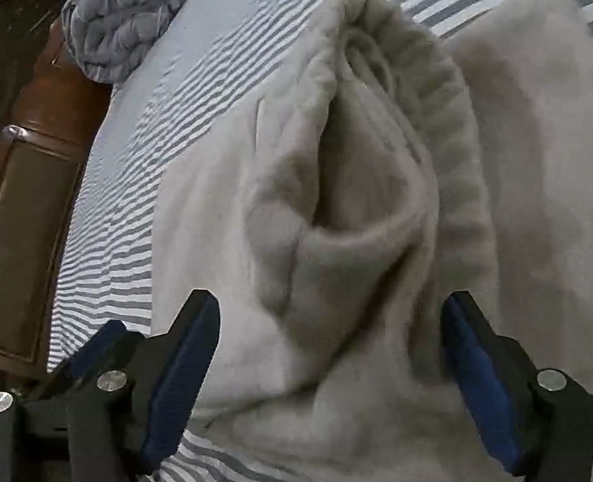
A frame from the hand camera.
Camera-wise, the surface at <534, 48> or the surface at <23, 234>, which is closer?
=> The surface at <534, 48>
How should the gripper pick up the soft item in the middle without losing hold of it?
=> Pinch a raised fold firmly
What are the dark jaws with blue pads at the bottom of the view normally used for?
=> They are used for gripping and picking up objects.
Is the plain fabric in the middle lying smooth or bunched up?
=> It is bunched up into raised folds.
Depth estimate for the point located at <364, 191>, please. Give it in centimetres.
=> 11.7 centimeters
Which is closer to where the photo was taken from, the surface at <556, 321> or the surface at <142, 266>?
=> The surface at <556, 321>
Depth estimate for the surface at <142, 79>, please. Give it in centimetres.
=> 87.3 centimeters
